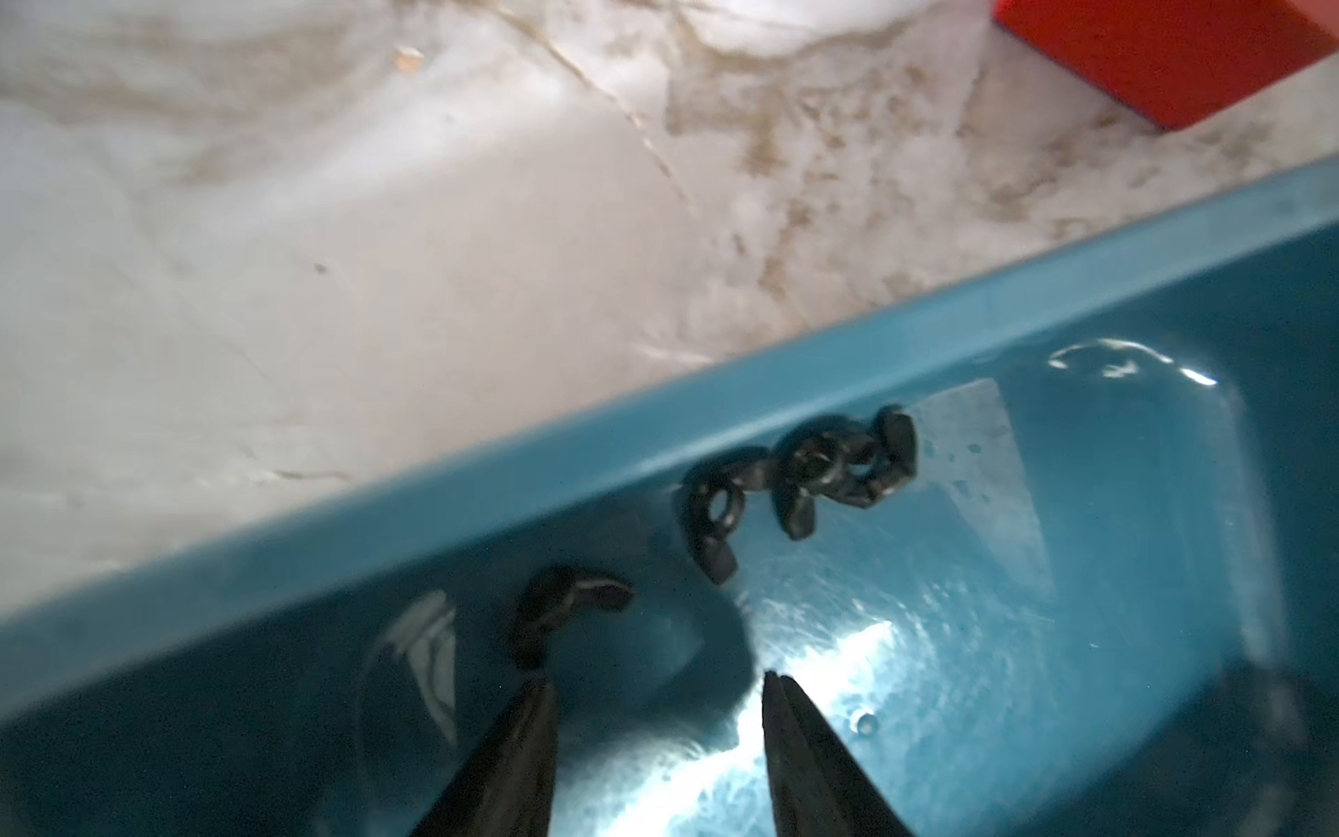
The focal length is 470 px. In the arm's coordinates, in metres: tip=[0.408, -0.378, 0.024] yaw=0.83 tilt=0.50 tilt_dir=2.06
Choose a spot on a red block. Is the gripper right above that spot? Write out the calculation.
Red block: at (1178, 56)
Going straight down, the gripper lands at: (662, 702)
Gap right in the picture ~ 0.102 m
Gap up in the picture ~ 0.122 m
Picture right, in the arm's axes = (cos(yaw), sin(yaw)) = (cos(0.83), sin(0.83)) = (0.675, 0.738)
Picture up, in the arm's axes = (-sin(yaw), cos(yaw)) = (-0.738, 0.675)
Move = gap right * picture right + gap up * picture up = 0.102 * (0.675, 0.738) + 0.122 * (-0.738, 0.675) = (-0.021, 0.158) m
New position = tip + move = (0.408, -0.378) + (-0.021, 0.158) = (0.387, -0.220) m
Length of the move = sqrt((-0.021)**2 + 0.158**2) = 0.159 m
Lined up (within 0.02 m)? 0.159 >= 0.02, so no
